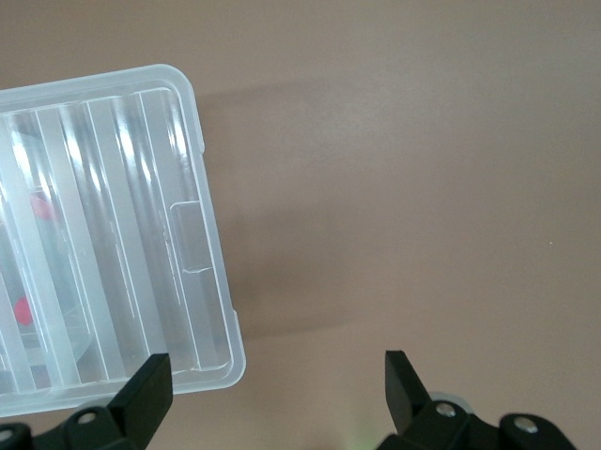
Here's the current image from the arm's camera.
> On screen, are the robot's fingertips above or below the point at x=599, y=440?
Above.
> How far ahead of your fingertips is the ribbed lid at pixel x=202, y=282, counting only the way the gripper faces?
0.27 meters.
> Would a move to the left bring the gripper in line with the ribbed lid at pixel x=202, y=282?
Yes.
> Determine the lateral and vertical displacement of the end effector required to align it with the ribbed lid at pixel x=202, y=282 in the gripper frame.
Left 0.11 meters / down 0.04 meters.
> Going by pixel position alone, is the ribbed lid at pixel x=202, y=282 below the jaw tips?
No.
